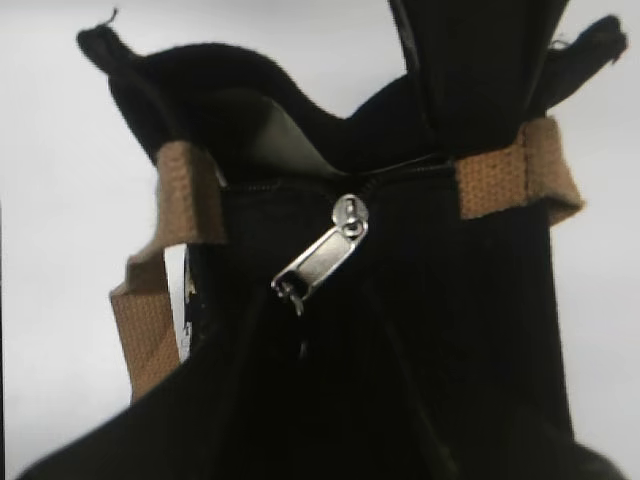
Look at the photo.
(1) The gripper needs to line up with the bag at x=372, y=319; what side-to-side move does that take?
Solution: Right 11 millimeters.
